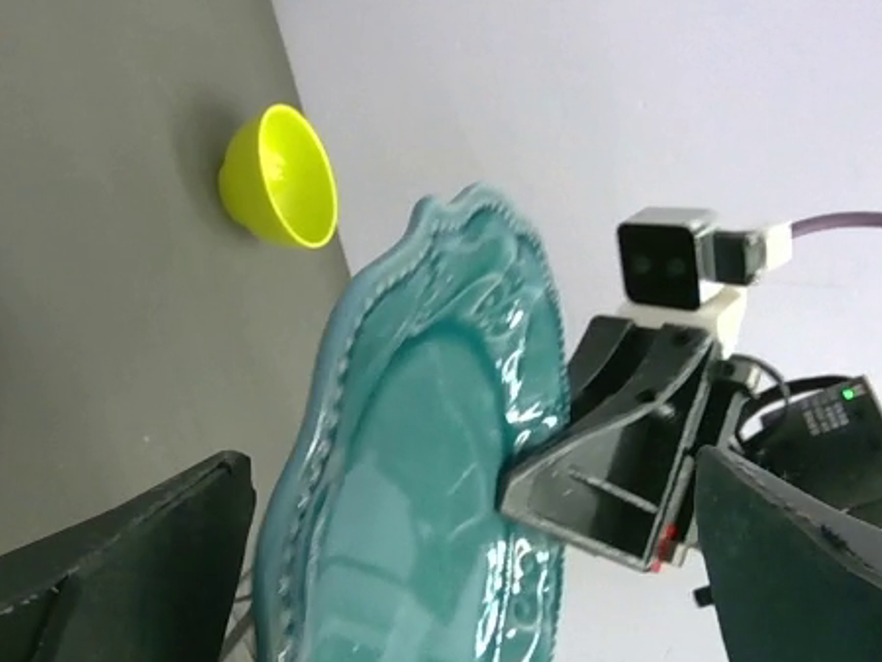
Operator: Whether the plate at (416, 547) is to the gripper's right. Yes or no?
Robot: No
